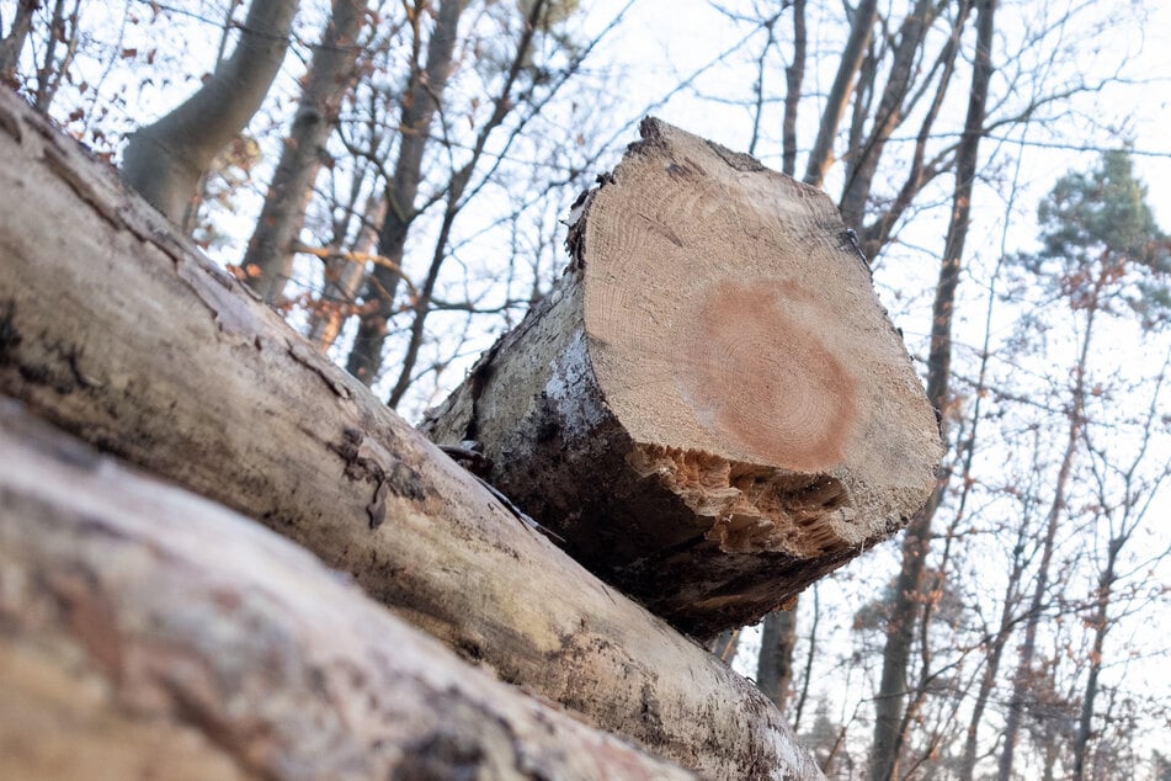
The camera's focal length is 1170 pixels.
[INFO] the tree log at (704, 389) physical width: 39.8 centimeters
